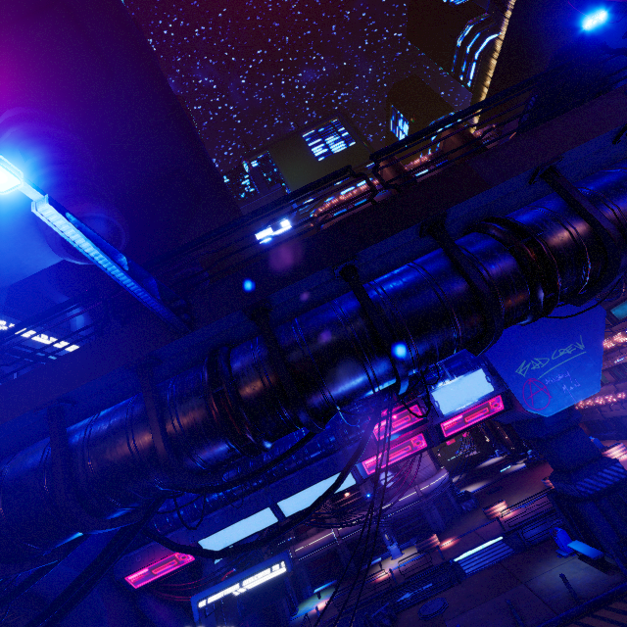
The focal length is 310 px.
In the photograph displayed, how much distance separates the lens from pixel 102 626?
53.9 ft

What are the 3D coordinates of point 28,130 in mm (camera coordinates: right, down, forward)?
(-25504, -16373, 28094)

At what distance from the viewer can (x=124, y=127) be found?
50688 mm

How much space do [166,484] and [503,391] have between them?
61.1ft

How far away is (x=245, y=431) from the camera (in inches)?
177

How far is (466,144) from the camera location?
18.1ft

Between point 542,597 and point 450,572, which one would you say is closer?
point 542,597

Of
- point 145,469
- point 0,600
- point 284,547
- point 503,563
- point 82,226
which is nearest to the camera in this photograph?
point 82,226

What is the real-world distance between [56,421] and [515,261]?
7221 millimetres

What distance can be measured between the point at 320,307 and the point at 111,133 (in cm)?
6304

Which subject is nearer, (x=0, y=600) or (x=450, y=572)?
(x=0, y=600)

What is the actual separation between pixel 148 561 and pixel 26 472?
60.0 ft

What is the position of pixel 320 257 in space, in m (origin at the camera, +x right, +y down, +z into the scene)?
(0.11, -0.87, 4.84)

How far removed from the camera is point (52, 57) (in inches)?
1471

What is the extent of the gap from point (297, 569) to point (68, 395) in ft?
126

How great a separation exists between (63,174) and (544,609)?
139ft

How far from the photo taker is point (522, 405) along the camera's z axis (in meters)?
17.2

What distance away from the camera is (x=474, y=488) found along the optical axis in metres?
42.6

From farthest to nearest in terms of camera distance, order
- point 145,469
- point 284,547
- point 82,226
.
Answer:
1. point 284,547
2. point 145,469
3. point 82,226

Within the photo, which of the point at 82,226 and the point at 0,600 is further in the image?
the point at 0,600

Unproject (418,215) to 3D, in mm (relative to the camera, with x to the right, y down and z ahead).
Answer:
(1615, -1510, 4809)

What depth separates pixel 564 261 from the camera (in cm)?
459

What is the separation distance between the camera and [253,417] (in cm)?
457
